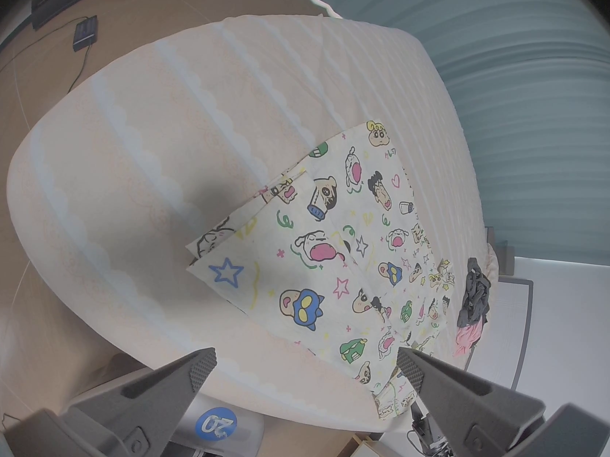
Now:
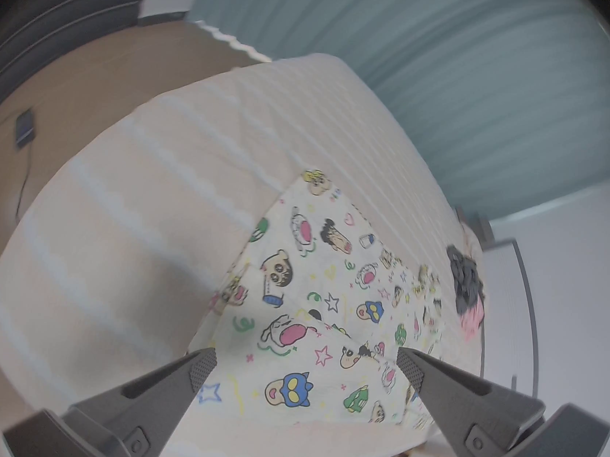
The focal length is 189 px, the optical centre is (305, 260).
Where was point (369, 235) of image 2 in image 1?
[409, 204]
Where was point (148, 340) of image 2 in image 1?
[184, 206]
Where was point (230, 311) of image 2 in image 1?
[276, 203]
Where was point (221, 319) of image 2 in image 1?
[267, 206]
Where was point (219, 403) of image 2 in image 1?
[233, 289]
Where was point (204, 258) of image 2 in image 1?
[263, 154]
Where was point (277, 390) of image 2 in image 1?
[291, 300]
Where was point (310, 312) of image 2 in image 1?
[343, 241]
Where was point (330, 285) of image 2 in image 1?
[364, 229]
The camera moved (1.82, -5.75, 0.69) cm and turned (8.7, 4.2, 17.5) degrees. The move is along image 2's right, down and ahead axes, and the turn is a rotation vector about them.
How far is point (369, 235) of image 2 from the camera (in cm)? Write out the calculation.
Match in image 1: (409, 204)
Lens distortion: too large to triangulate
Estimated depth ~ 32.8 cm
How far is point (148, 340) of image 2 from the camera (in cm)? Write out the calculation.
Match in image 1: (184, 206)
Lens distortion: too large to triangulate
Estimated depth ~ 12.2 cm
